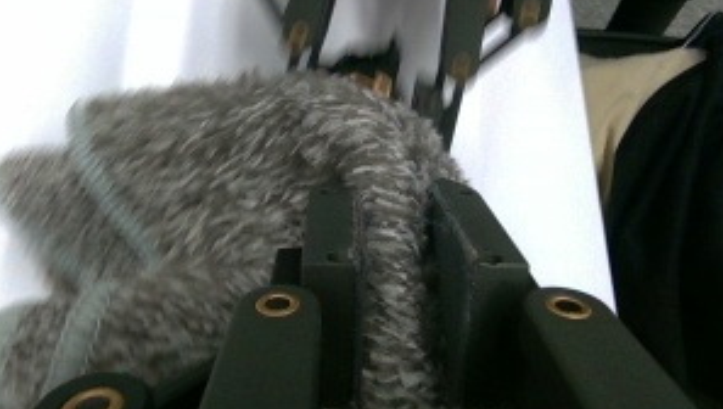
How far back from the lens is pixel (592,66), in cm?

33.0

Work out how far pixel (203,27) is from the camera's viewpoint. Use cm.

20.4

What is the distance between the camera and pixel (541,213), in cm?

19.5

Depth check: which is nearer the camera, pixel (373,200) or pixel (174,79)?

pixel (373,200)

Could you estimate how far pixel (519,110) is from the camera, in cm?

20.5

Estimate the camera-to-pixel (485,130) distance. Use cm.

20.2

